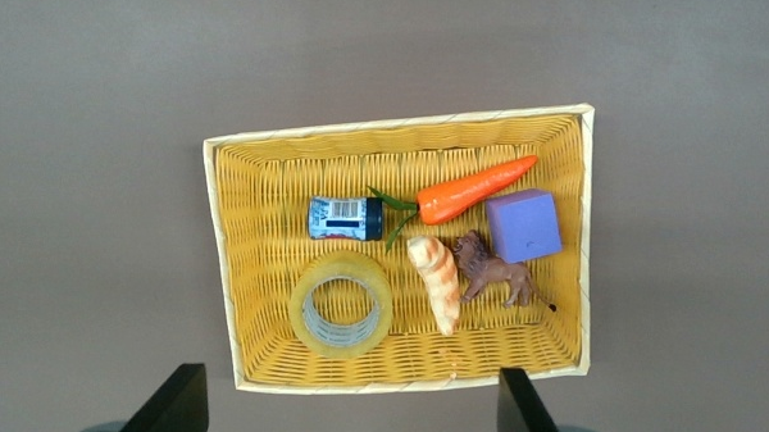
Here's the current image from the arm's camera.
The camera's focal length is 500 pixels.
To place the carrot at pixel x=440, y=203 at the yellow basket at pixel x=265, y=176, the robot would have to move it horizontally to the left in the image.
direction to move the yellow basket at pixel x=265, y=176 to reach the purple block at pixel x=522, y=218, left or right: right
Horizontal side of the tape where the fingertips appear: right
